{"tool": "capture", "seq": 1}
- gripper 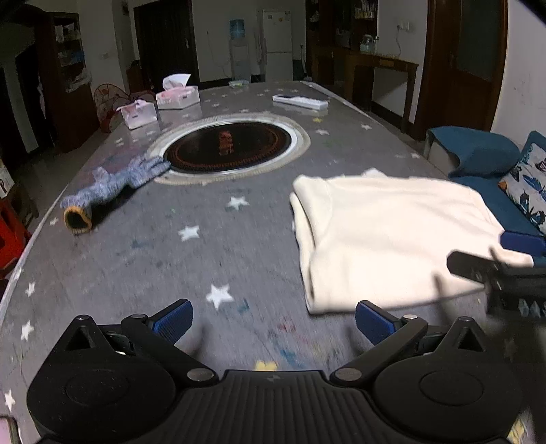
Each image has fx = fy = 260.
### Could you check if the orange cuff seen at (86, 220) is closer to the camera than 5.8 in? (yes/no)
No.

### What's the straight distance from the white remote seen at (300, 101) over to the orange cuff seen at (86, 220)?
Roughly 21.7 in.

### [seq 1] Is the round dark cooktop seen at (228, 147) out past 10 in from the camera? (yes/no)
Yes.

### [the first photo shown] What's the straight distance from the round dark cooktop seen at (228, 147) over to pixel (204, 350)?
approx 14.0 in

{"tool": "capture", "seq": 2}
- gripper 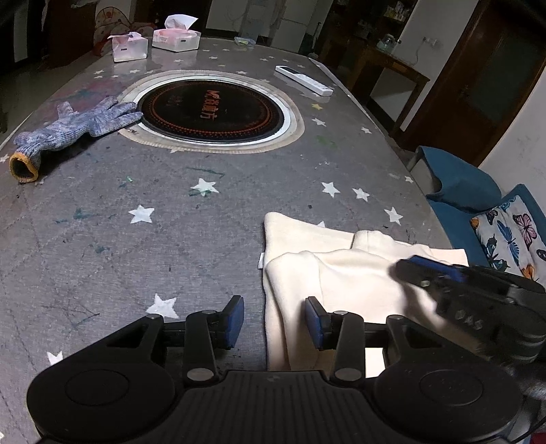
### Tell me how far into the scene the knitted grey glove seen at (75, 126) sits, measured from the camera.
The camera is 8.0 in from the knitted grey glove seen at (75, 126).

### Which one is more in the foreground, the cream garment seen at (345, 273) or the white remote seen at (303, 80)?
That would be the cream garment.

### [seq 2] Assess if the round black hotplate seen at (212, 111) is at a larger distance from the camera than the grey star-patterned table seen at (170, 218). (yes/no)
Yes.

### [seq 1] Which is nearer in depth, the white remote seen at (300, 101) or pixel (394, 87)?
The white remote seen at (300, 101) is the nearer one.

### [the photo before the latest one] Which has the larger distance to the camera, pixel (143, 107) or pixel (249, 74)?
Pixel (249, 74) is deeper.

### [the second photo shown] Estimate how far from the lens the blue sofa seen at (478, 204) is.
Roughly 40.2 in.

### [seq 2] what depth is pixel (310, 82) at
Approximately 19.8 in.

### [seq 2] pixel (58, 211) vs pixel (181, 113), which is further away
That's pixel (181, 113).

